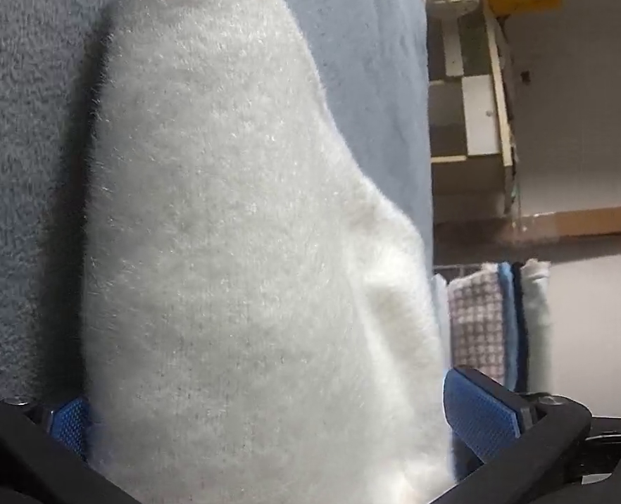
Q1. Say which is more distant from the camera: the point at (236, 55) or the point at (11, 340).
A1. point at (236, 55)

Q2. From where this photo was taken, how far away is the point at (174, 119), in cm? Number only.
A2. 13.4

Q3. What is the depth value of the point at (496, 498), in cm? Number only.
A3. 6.6

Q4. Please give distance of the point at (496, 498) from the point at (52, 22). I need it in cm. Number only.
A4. 16.0

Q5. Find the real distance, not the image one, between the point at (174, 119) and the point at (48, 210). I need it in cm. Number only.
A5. 4.4

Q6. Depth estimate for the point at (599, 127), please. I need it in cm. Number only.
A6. 185.7

